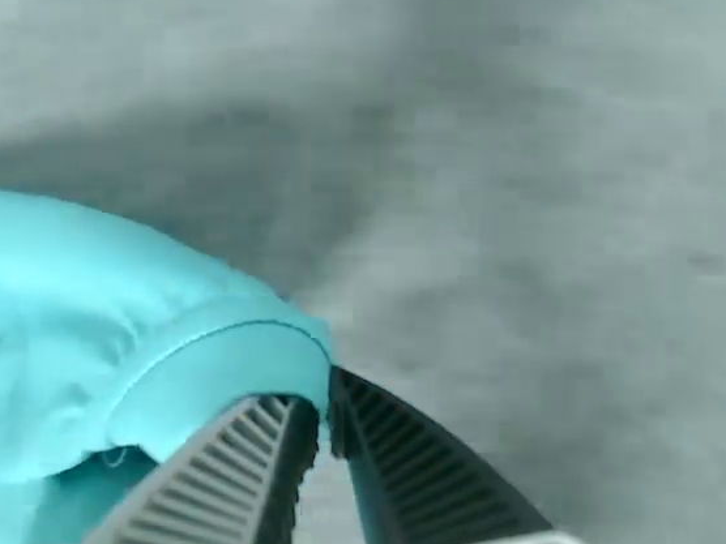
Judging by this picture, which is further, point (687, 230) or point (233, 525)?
point (687, 230)

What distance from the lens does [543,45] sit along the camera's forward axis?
0.241m

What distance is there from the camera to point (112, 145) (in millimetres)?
257

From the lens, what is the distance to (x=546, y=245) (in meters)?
0.249

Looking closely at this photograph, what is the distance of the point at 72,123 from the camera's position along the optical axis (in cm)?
25.8

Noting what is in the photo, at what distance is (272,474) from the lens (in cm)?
9.4

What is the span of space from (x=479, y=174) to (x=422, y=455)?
17.0 cm

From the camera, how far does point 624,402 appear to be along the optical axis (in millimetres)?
255

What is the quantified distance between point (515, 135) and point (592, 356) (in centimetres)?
10.1

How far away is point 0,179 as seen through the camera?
0.861ft

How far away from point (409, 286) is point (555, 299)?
6.3 cm

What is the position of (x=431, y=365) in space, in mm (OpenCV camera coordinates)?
(30, 41, 258)

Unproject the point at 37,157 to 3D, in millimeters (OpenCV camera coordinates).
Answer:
(-142, -50, 260)

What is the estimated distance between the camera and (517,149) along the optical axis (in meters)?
0.246

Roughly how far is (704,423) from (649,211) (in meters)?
0.095

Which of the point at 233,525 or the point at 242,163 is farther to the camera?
the point at 242,163

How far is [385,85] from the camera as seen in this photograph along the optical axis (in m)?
0.248

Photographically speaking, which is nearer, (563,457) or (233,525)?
(233,525)

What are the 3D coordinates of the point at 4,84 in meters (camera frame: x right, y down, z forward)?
(-0.155, -0.082, 0.259)

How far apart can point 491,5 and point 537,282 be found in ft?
0.379

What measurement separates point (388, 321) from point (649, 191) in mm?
122
